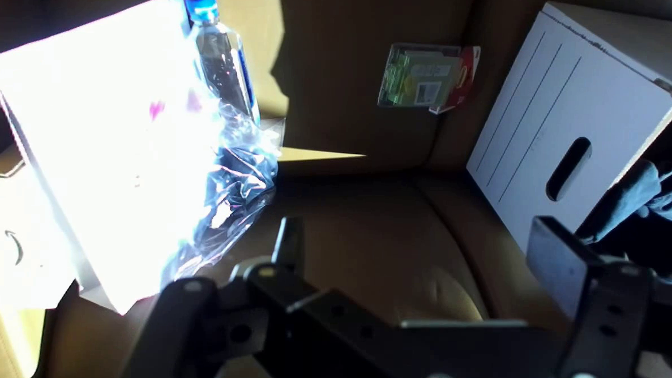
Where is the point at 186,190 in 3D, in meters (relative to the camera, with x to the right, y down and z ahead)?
(-0.168, 0.002, 0.470)

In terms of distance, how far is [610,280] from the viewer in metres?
0.11

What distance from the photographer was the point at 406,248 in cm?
65.8

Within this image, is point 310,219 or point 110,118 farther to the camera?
point 310,219

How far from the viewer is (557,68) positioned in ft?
1.86

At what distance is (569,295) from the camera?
0.13 m

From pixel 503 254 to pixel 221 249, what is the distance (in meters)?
0.43

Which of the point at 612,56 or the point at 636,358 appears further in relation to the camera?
the point at 612,56

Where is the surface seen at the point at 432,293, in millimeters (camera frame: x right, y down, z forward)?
(141, 154, 604)

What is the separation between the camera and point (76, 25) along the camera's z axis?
482mm

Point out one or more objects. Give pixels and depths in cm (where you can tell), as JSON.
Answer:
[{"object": "tan sofa", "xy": [339, 101], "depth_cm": 61.1}, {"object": "water bottle", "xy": [225, 60]}, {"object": "white container", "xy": [112, 145], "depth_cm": 37.0}, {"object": "crinkled clear wrapper", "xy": [243, 174]}, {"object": "transparent packet", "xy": [424, 77]}, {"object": "box", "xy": [571, 106], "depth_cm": 54.3}]

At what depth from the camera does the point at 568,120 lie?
1.802 feet

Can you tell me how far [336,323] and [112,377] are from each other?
17.69 inches

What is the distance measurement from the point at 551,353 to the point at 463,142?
2.251ft

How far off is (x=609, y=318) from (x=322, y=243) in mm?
559

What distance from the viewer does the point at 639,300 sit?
3.85 inches

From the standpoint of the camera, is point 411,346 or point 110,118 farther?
point 110,118

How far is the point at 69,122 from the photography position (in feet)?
1.06
